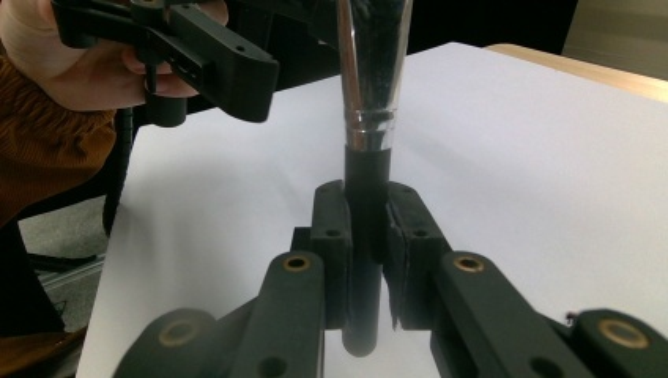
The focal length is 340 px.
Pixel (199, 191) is 0 in above the table.
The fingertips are 4 in off the table.
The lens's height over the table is 7 in.
